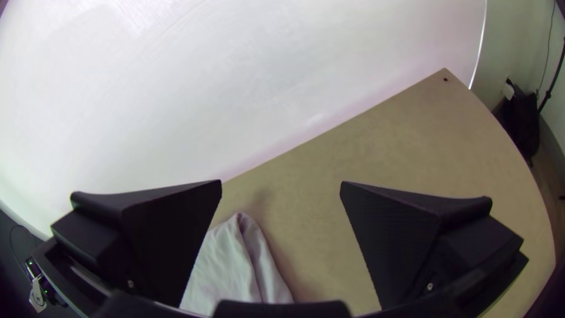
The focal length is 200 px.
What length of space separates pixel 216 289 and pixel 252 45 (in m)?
0.286

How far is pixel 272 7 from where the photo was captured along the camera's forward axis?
165 mm

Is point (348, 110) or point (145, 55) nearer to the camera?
point (145, 55)

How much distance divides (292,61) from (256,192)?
6.29 inches

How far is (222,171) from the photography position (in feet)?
0.954

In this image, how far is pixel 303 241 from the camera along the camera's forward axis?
0.610ft

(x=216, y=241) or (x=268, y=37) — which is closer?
(x=268, y=37)

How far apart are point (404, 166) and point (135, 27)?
0.988ft

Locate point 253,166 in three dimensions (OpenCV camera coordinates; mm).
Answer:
(-38, 44, 278)

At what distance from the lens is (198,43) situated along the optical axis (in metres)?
0.169

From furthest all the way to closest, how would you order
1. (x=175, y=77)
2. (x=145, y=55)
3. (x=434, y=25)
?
(x=434, y=25)
(x=175, y=77)
(x=145, y=55)

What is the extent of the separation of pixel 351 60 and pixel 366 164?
12.5cm

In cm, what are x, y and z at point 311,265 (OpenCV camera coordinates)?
(3.0, 13.0, 16.8)

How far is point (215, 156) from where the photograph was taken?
276 millimetres

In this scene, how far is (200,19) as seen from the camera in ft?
0.504

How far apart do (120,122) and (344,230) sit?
0.939ft

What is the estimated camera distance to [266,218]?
0.716 ft

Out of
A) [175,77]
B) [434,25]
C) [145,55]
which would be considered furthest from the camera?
[434,25]

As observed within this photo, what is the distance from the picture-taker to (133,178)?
0.867 feet

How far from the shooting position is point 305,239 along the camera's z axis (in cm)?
18.6

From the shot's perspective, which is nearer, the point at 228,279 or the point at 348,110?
the point at 228,279

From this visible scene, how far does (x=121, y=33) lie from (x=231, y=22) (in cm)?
11.4

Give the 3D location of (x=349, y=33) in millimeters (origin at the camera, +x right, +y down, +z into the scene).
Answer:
(77, -115, 202)
